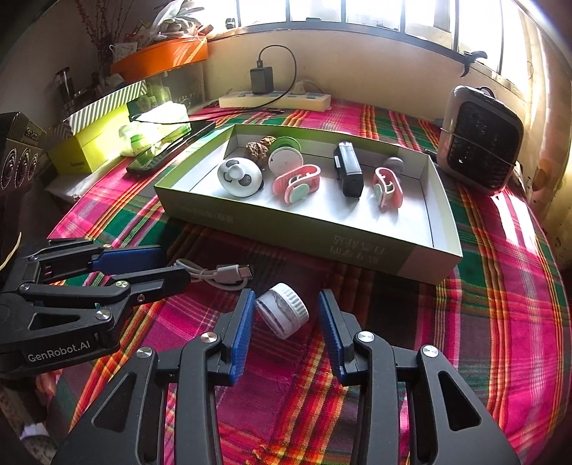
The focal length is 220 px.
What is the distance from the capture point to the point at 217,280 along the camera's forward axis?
0.442ft

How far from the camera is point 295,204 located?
19.1 centimetres

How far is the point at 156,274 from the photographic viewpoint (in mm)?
111

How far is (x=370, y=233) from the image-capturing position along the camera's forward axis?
0.396 ft

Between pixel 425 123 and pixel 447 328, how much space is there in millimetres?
488

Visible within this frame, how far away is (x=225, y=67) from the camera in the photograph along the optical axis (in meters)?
0.467

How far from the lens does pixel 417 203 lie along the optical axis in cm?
18.9

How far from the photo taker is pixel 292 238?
148 mm

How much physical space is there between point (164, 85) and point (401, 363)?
0.629 metres

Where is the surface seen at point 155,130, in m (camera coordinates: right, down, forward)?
(-0.227, -0.193, 0.304)

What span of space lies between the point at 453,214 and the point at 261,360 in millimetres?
229

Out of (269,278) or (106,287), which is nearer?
(106,287)

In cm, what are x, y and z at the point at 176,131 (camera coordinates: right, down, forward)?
(-19.9, -20.0, 33.4)

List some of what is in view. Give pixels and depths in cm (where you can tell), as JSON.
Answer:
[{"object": "shallow green-and-white box", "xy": [443, 222], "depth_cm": 14.2}, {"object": "coiled white USB cable", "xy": [215, 273]}, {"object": "small white-capped jar", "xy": [282, 309], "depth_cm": 10.6}]

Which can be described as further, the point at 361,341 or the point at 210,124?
the point at 210,124

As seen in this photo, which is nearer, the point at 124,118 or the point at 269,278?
the point at 269,278

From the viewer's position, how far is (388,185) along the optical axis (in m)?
0.189

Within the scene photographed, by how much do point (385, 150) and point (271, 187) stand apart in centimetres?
13.2
